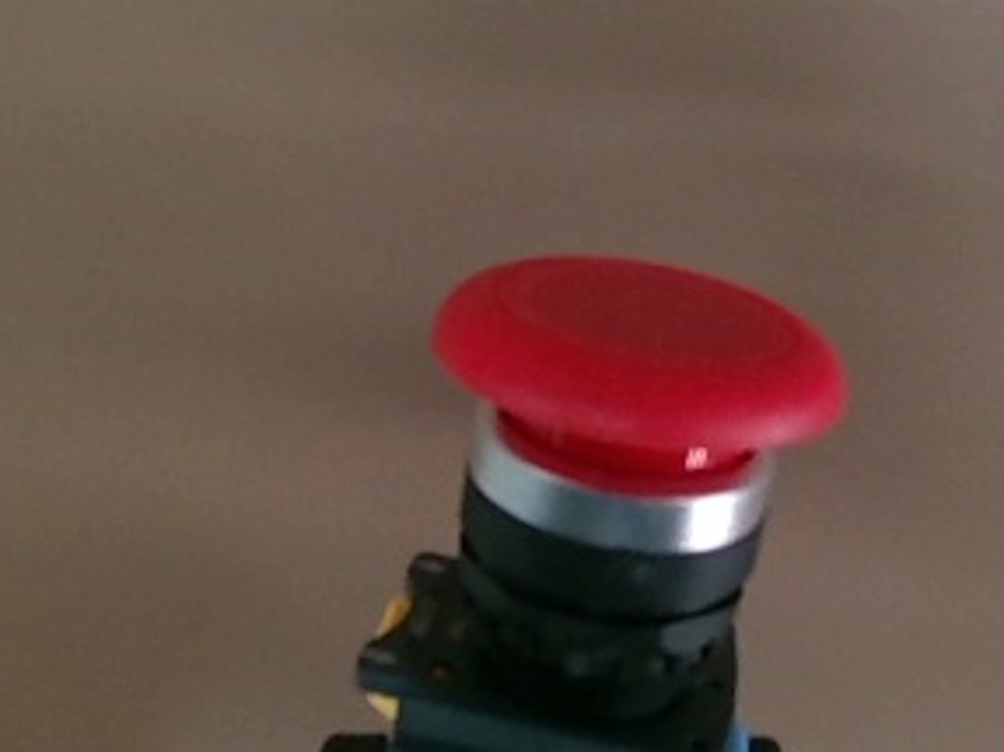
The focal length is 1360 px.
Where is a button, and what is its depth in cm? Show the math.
Position in the image: (631, 403)
Opposite edges: (435, 335), (837, 416)
Span in the image = √((837 - 435)² + (416 - 335)²) = 410 px
Actual span ≈ 3.9 cm
Distance = focal length × actual span / span in the image = 1360 × 3.9 / 410 = 12.9 cm
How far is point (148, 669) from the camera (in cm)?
42.8
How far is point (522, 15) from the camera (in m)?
0.350
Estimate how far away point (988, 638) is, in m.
0.393
